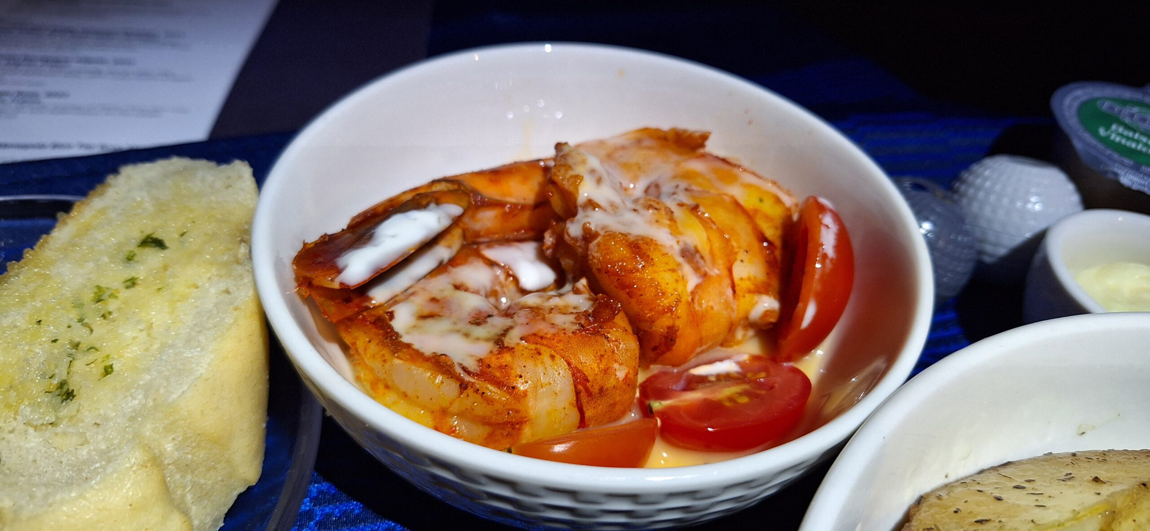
Which is larger in absolute terms, the tomato wedge at (726,401) or the bowl rim at (555,469)? the bowl rim
Estimate the distance from the camera to the tomato wedge at (726,401). Answer in m. 0.150 m
what is distance of the bowl rim at (555,469) to the camera
Answer in m. 0.113 m
how far away is the cooked shrimp at (496,354) from the camera in this shot
Answer in m. 0.136 m
